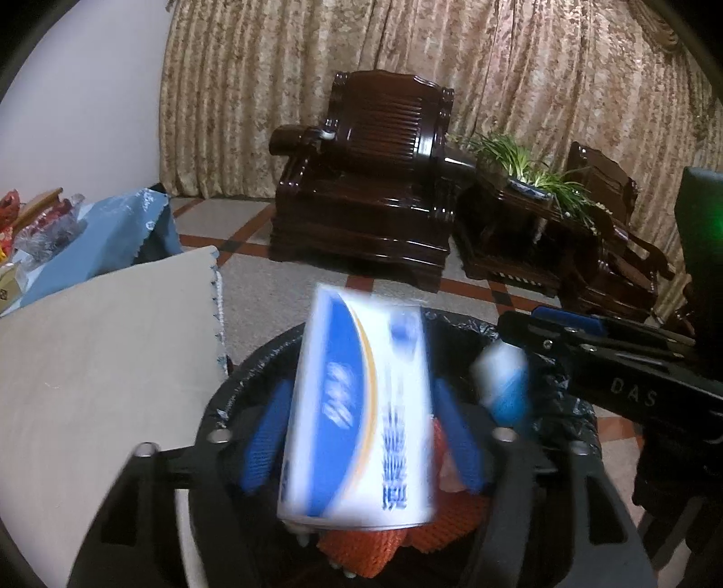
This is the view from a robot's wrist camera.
farther item, pixel x=204, y=273 vs the blurred blue-and-white box @ x=357, y=416: Pixel x=204, y=273.
farther item, pixel x=432, y=103 vs pixel x=548, y=387: Pixel x=432, y=103.
farther item, the black-lined bin @ x=253, y=376 vs pixel x=395, y=279: Pixel x=395, y=279.
